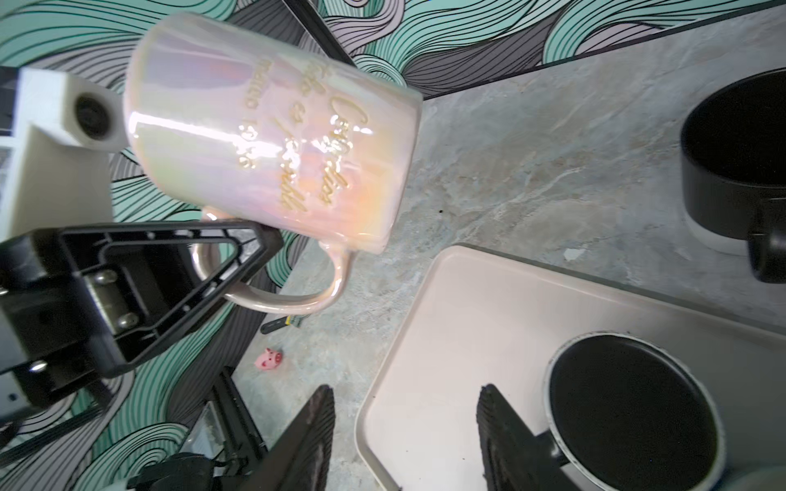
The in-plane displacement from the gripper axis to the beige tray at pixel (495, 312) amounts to 10.7 cm to the right and 12.0 cm down.
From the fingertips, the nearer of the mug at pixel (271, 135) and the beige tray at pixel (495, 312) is the mug.
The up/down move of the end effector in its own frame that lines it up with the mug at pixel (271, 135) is 7.4 cm up.
